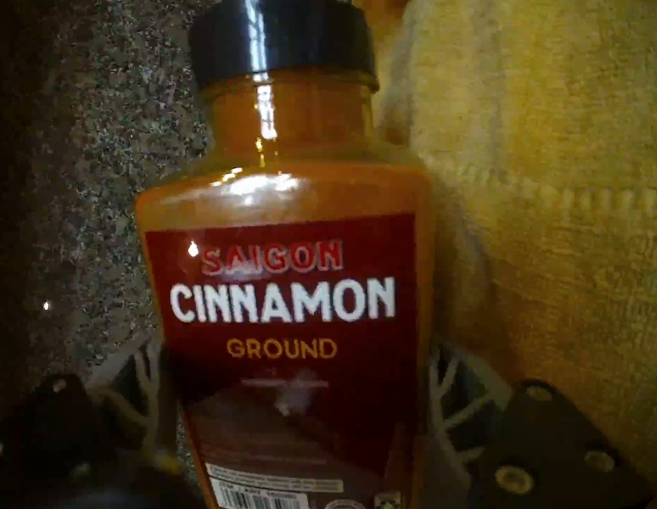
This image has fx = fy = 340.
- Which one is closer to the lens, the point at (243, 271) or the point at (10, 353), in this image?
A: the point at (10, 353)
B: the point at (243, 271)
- B
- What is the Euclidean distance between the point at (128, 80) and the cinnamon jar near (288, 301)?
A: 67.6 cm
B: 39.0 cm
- B
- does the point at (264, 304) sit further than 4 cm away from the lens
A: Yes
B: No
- A
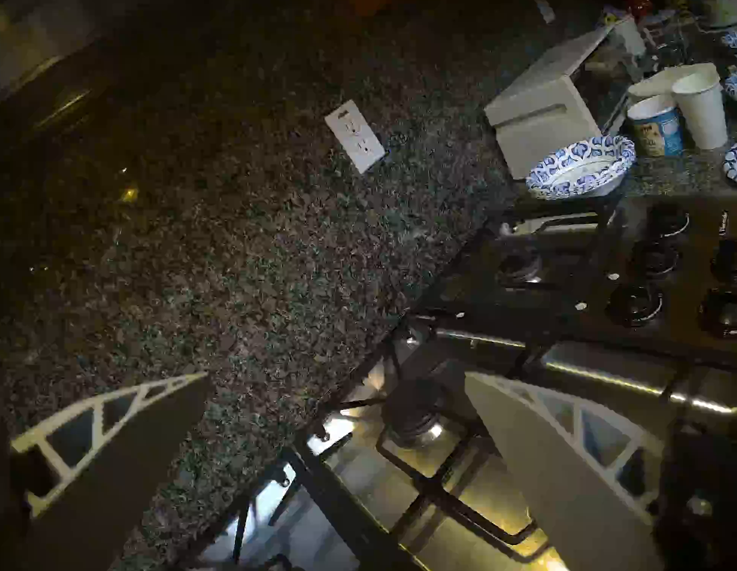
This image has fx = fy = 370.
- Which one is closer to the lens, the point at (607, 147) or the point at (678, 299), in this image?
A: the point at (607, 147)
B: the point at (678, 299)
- B
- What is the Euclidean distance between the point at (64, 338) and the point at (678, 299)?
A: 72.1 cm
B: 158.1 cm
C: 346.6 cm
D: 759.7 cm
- A
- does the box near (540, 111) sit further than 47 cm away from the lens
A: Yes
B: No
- A
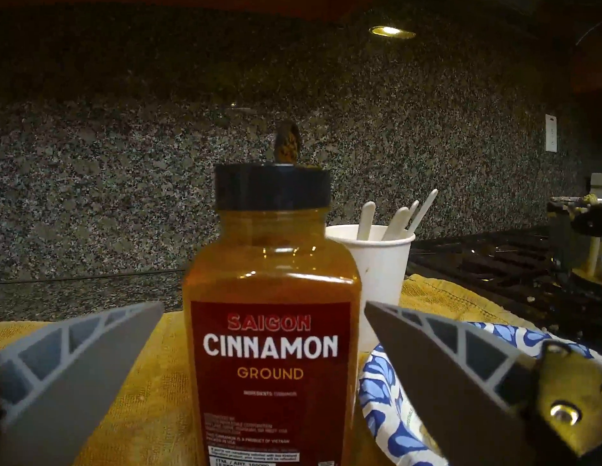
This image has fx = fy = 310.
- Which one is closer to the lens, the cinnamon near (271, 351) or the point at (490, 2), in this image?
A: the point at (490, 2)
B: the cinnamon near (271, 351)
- B
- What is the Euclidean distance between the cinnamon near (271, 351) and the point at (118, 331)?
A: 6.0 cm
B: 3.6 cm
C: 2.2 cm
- A
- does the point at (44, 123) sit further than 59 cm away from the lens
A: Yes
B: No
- B
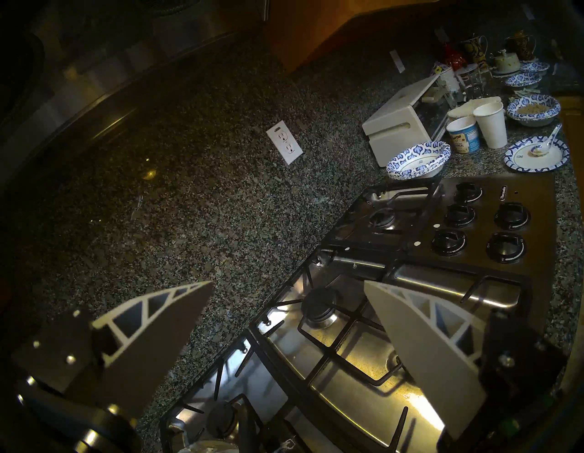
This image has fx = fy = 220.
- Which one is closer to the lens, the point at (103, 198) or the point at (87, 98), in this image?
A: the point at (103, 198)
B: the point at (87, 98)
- B
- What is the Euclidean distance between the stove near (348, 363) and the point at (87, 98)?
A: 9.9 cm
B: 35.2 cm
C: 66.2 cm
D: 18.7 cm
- C
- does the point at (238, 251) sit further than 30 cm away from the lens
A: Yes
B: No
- A
